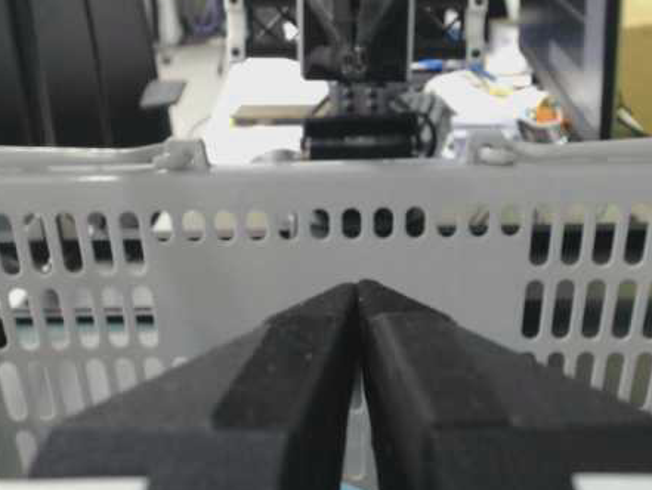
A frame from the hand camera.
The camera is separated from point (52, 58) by 1.588 meters.
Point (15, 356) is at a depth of 0.481 meters.
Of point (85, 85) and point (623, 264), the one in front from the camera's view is point (623, 264).
